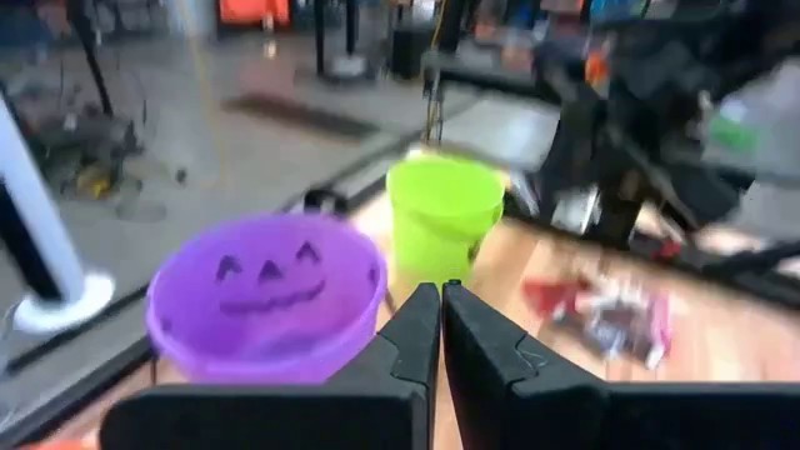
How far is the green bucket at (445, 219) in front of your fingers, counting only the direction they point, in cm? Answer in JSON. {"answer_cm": 32.8}
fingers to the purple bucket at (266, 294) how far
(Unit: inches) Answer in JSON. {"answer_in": 13.2}
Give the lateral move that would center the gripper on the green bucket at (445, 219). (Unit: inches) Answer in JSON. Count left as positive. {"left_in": -1.4}
